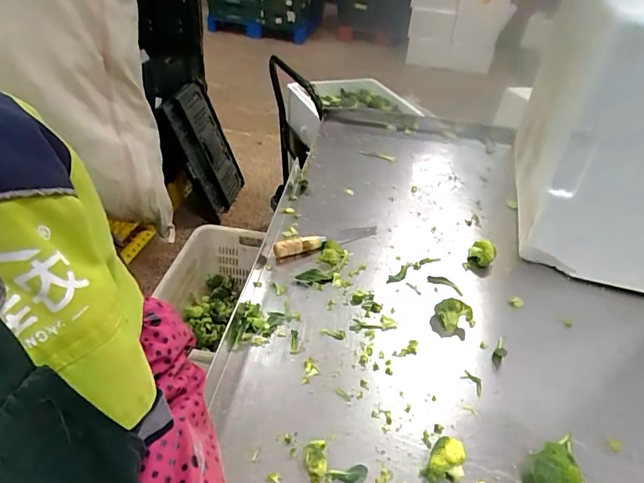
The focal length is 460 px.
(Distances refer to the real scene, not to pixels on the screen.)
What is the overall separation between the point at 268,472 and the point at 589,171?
23.66 inches

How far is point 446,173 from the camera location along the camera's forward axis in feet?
3.245

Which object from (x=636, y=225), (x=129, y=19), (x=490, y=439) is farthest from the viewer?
(x=129, y=19)

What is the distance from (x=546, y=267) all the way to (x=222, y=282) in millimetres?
1198

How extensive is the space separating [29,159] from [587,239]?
0.767m

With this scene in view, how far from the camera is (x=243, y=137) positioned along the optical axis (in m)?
2.500

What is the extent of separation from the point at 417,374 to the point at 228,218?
5.150ft

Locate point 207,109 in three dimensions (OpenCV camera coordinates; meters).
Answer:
(-0.501, -0.576, 2.005)

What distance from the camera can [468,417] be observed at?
0.569m

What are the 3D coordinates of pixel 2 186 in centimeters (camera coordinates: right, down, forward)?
(-12.1, -2.1, 17.4)

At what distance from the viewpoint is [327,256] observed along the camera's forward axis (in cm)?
76.5

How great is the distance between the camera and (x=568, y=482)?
0.471 meters

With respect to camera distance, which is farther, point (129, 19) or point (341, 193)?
point (129, 19)

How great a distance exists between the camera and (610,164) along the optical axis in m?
0.651

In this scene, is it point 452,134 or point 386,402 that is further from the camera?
point 452,134

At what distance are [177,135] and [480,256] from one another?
4.780ft

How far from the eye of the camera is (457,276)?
2.517ft

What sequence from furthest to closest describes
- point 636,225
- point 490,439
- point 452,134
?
1. point 452,134
2. point 636,225
3. point 490,439

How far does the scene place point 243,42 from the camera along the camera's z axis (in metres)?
2.562

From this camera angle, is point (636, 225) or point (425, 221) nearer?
point (636, 225)

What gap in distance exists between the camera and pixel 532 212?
794mm

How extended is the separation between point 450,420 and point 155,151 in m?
1.352

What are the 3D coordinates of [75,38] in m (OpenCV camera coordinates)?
(-0.682, -0.562, 1.268)
